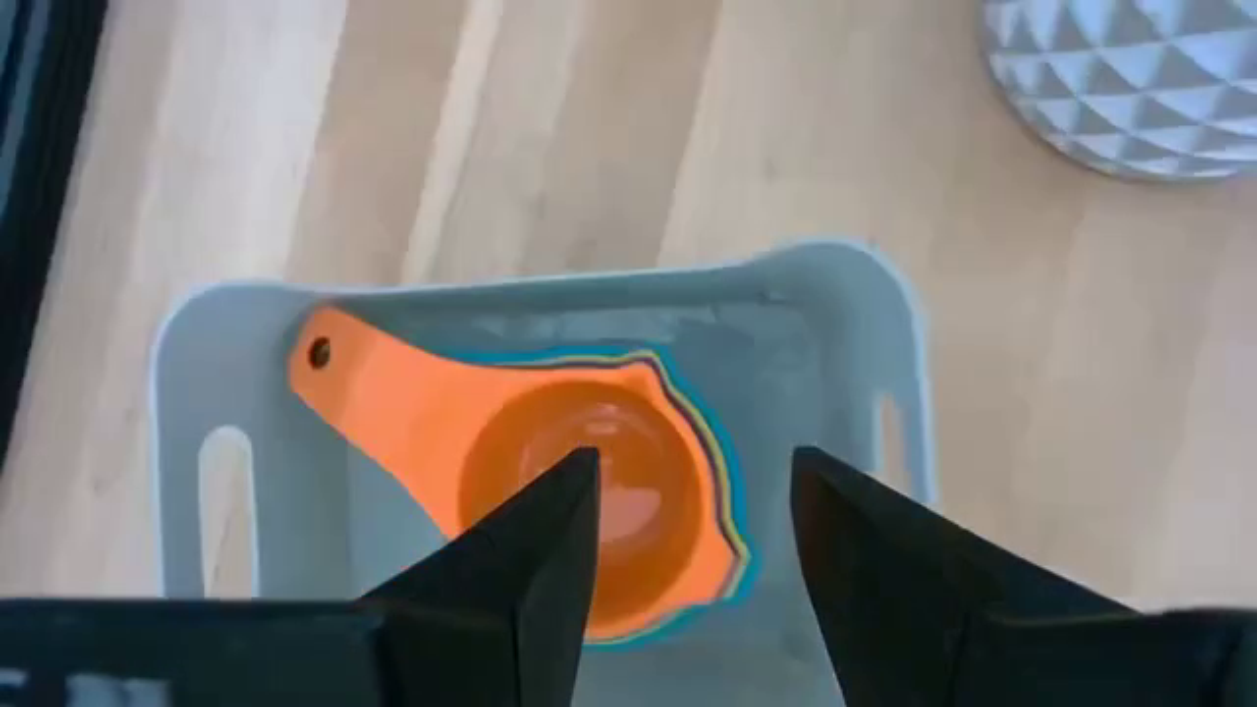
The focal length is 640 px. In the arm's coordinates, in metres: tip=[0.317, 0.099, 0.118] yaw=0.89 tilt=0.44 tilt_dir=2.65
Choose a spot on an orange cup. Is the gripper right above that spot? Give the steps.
Orange cup: pixel (639, 491)
Spot straight below the gripper: (693, 451)
Gap right in the image ≈ -0.015 m
Gap up in the image ≈ -0.011 m
Image right, in the arm's axes = (cos(yaw), sin(yaw)) = (cos(0.89), sin(0.89)) = (0.629, 0.777)
Image up, in the arm's axes = (-sin(yaw), cos(yaw)) = (-0.777, 0.629)
Move = gap right · image right + gap up · image up = -0.015 · (0.629, 0.777) + (-0.011) · (-0.777, 0.629) = (-0.001, -0.019) m
Target = tip + move = (0.317, 0.099) + (-0.001, -0.019) = (0.316, 0.080) m
Distance to move = √((-0.001)² + (-0.019)²) = 0.019 m
Lined up (within 0.02 m)? 0.019 < 0.02, so yes
